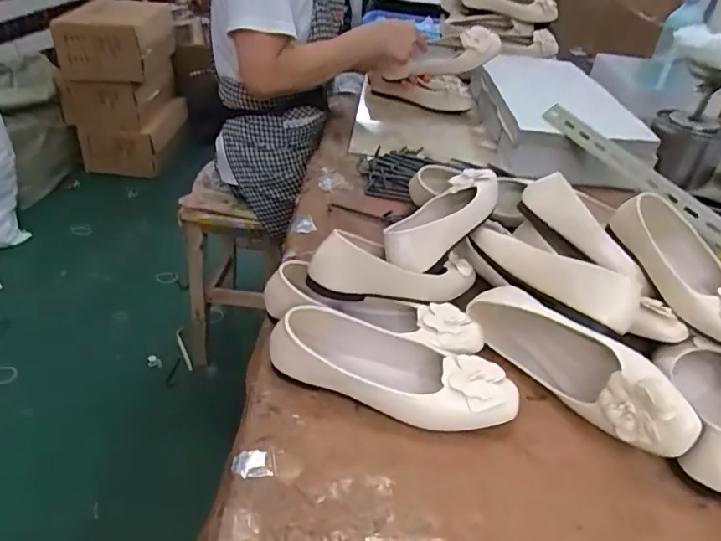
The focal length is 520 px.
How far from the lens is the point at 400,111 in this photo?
1242mm

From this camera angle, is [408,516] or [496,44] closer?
[408,516]

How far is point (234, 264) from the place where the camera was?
1.554 m

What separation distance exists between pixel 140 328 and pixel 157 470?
0.413m

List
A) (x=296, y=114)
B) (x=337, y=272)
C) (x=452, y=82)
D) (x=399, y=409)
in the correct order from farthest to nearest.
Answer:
(x=452, y=82)
(x=296, y=114)
(x=337, y=272)
(x=399, y=409)

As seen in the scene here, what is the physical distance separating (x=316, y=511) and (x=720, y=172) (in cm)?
106.1

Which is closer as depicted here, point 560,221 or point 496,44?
point 560,221

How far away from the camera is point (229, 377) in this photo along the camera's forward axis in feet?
4.700

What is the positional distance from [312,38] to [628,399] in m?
0.843

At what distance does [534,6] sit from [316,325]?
1135mm

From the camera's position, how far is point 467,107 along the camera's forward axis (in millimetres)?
1226

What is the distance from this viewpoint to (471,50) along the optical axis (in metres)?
1.079

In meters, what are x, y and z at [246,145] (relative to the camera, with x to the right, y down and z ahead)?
(-0.240, -0.263, 1.096)

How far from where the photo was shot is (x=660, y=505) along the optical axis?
1.593 feet

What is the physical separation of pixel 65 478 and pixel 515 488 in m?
1.384

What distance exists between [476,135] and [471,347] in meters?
0.667

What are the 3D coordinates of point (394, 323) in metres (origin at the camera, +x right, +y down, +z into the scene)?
(0.043, 0.066, 0.652)

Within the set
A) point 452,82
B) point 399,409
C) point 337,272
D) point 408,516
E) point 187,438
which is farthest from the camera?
point 187,438

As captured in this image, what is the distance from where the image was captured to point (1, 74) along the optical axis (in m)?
2.034

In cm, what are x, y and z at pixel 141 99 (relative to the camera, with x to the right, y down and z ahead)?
(-88.2, -68.8, 208.5)

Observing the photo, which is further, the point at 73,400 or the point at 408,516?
the point at 73,400

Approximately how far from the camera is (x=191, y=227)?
1211mm

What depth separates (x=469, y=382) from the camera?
0.533 meters
